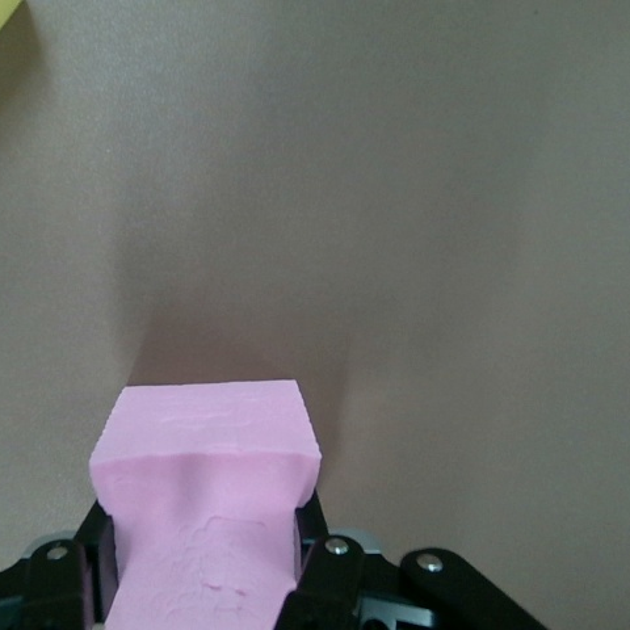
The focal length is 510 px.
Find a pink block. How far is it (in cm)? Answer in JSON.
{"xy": [204, 469], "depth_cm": 12.6}
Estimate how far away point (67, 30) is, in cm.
16.7
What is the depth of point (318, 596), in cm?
9.1
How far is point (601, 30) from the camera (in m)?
0.173
